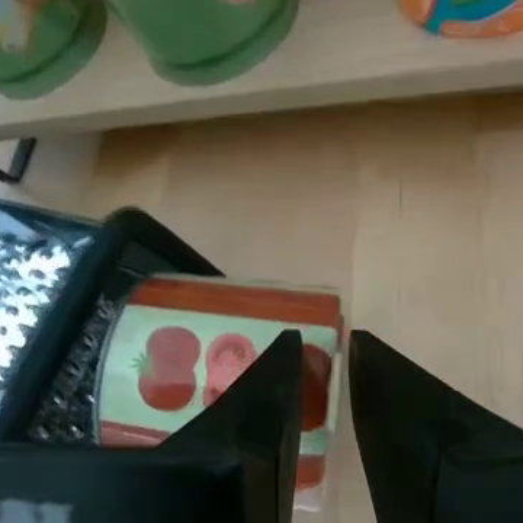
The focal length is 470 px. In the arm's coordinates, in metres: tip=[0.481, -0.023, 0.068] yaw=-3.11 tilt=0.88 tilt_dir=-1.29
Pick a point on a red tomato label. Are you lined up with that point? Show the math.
Red tomato label: pixel (224, 369)
Going straight down, the gripper lands at: (324, 351)
Error right in the image ~ -0.024 m
Error up in the image ~ -0.003 m
Image right, in the arm's axes = (cos(yaw), sin(yaw)) = (cos(-3.11), sin(-3.11)) = (-1.000, -0.032)
Image up, in the arm's axes = (-sin(yaw), cos(yaw)) = (0.032, -1.000)
Move = error right * image right + error up * image up = -0.024 * (-1.000, -0.032) + (-0.003) * (0.032, -1.000) = (0.024, 0.004) m
New position = tip + move = (0.481, -0.023) + (0.024, 0.004) = (0.505, -0.019) m
Length of the move = sqrt(0.024**2 + 0.004**2) = 0.024 m
Lined up (within 0.02 m)? 0.024 >= 0.02, so no
